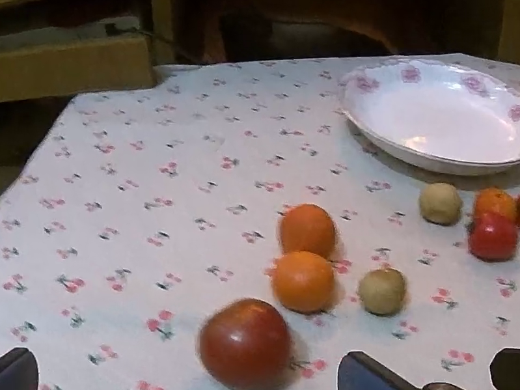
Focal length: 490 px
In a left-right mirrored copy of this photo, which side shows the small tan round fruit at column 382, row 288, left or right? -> left
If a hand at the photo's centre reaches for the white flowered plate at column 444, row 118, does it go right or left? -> right
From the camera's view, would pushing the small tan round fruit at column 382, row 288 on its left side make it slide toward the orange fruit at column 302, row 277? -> no
